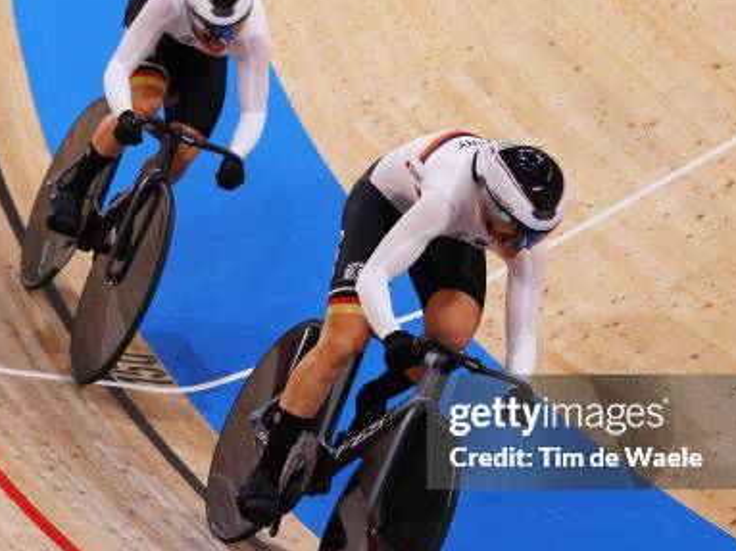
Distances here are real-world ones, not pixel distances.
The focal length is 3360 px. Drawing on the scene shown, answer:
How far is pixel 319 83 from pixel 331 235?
1.42m

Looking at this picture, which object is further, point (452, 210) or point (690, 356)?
point (690, 356)

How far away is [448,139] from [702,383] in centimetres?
270

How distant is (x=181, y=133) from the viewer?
10.6 meters

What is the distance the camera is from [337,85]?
14474 mm

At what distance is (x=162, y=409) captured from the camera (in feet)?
38.3

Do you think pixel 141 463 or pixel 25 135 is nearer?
pixel 141 463

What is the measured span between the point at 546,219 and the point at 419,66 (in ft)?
20.6

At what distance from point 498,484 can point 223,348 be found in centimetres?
160

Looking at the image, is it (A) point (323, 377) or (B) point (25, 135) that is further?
(B) point (25, 135)

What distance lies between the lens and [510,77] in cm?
1411

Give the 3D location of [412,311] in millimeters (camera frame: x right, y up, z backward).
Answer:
(164, -136, -12511)

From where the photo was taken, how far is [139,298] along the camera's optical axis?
10826 mm

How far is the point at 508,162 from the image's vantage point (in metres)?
8.28

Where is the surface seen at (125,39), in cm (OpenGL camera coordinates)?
(-79, 77, -1093)

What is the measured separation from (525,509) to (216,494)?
46.8 inches

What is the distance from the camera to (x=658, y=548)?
10587mm

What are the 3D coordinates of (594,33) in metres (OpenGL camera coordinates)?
(0.96, 1.03, -14.29)

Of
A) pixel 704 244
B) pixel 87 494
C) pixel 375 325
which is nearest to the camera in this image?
pixel 375 325

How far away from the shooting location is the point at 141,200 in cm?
1085

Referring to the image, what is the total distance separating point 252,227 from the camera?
13457 millimetres

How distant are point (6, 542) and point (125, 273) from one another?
1848 mm

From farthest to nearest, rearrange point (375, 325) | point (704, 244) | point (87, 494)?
point (704, 244) → point (87, 494) → point (375, 325)
